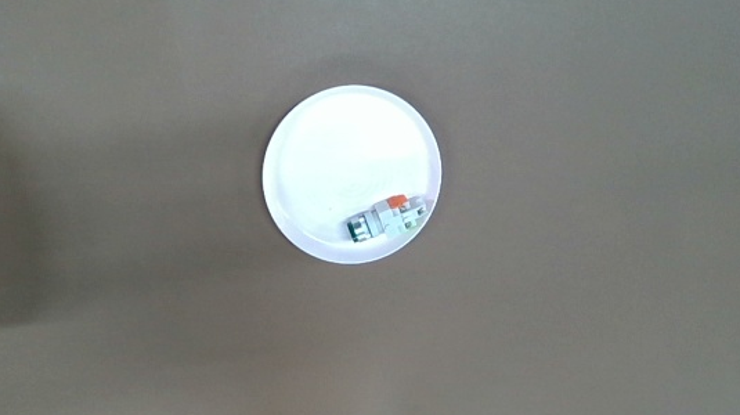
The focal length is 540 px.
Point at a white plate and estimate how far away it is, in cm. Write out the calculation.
Pixel: (352, 147)
Edges: (263, 174), (440, 174)
Apparent size = 440 - 263 = 177 px
True size ≈ 18.5 cm
Depth = focal length × true size / apparent size = 540 × 18.5 / 177 = 56.4 cm
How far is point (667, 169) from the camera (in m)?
0.58
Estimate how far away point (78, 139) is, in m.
0.54
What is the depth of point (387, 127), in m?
0.55
